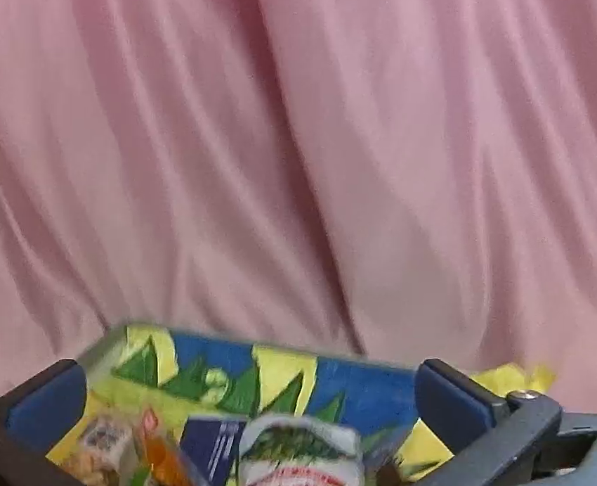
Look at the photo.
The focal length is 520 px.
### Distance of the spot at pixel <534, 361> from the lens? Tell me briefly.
The distance between the lens and the spot at pixel <534, 361> is 15.1 inches.

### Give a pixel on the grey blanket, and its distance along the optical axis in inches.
This image doesn't seem to have a grey blanket in it.

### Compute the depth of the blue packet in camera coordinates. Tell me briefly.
From the viewpoint of this photo, the blue packet is 13.5 inches away.

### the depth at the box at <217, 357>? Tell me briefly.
The distance from the camera to the box at <217, 357> is 16.9 inches.

